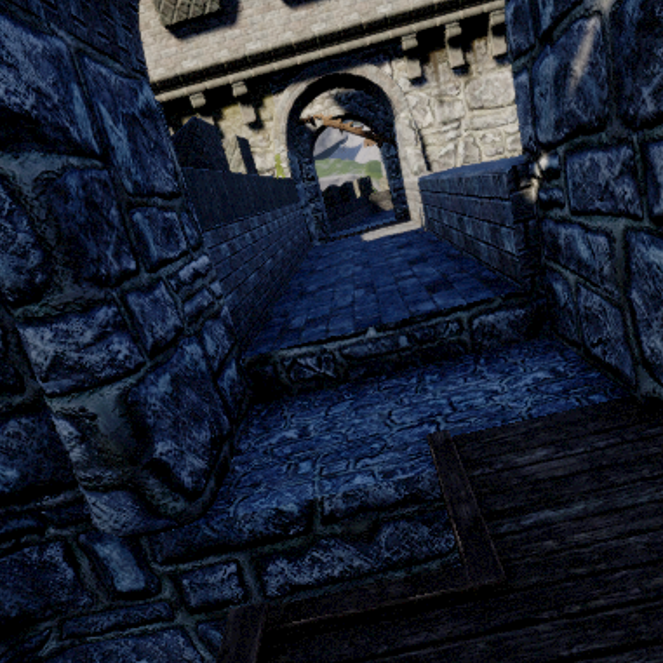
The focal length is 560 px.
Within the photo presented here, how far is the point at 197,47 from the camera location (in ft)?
44.2

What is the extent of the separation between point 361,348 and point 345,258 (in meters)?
5.86

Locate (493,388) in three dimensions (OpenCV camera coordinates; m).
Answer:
(1.25, 0.46, 4.17)

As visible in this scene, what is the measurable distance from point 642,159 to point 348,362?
9.60 feet

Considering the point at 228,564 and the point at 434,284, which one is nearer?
the point at 228,564

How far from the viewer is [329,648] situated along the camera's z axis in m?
2.09

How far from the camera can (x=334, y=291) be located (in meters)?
7.51

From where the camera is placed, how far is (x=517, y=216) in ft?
15.5

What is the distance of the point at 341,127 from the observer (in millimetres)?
20847

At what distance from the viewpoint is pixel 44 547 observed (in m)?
3.48

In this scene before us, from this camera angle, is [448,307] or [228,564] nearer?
[228,564]

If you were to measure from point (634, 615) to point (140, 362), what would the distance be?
8.61ft

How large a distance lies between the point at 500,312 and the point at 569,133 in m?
1.68

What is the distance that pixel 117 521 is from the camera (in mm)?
3108

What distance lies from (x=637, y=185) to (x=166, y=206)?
310cm

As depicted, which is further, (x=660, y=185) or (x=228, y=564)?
(x=228, y=564)

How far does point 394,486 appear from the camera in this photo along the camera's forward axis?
3289 millimetres

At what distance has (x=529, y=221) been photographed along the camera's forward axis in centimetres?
474

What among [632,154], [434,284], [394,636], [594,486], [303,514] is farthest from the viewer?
[434,284]

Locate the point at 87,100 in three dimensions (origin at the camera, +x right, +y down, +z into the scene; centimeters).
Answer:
(-137, -128, 345)

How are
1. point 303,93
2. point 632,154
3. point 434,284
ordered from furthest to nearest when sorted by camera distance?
point 303,93, point 434,284, point 632,154

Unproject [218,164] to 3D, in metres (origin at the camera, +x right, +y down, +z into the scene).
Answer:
(-1.76, -2.59, 9.44)

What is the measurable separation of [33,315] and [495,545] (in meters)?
2.46
